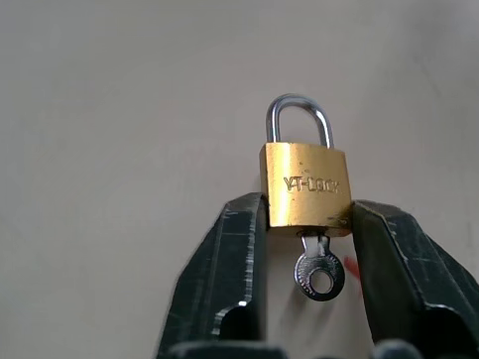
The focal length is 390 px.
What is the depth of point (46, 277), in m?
0.097
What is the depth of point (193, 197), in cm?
11.0
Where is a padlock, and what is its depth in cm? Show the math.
Location: (303, 176)
Opposite edges: (261, 168), (345, 163)
Size in the image = √((345 − 261)² + (168 − 163)²) = 84 px
Real size ≈ 2.4 cm
Distance = focal length × real size ÷ size in the image = 390 × 2.4 ÷ 84 = 11.1 cm
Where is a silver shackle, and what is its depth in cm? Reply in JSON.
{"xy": [303, 102], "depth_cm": 12.7}
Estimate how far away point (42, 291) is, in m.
0.095
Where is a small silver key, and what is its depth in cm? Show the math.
Location: (317, 258)
Opposite edges: (295, 267), (342, 267)
Size in the image = 342 − 295 = 47 px
Real size ≈ 1.3 cm
Distance = focal length × real size ÷ size in the image = 390 × 1.3 ÷ 47 = 10.8 cm
